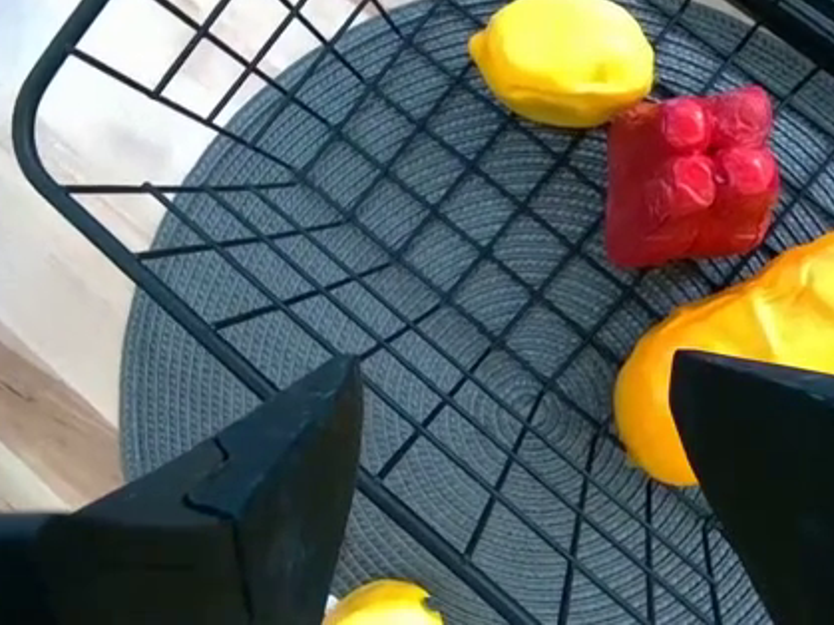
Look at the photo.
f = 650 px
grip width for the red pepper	6.0 centimeters
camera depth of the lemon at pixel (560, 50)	23.5 centimeters
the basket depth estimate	29.1 centimeters
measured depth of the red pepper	20.3 centimeters
